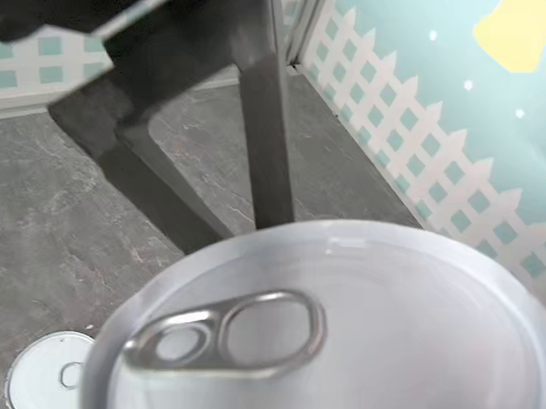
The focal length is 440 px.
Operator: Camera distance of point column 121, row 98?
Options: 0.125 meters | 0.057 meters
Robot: 0.125 meters
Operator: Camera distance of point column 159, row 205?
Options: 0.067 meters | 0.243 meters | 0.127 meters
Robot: 0.127 meters
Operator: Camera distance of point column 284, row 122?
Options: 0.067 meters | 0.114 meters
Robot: 0.114 meters
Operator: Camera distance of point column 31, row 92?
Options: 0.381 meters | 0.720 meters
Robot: 0.720 meters
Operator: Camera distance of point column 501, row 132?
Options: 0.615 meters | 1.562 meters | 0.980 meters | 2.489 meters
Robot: 0.615 meters
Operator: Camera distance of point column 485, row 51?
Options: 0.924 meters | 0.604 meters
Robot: 0.604 meters
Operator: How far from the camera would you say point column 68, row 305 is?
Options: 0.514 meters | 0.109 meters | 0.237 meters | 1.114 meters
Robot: 0.514 meters
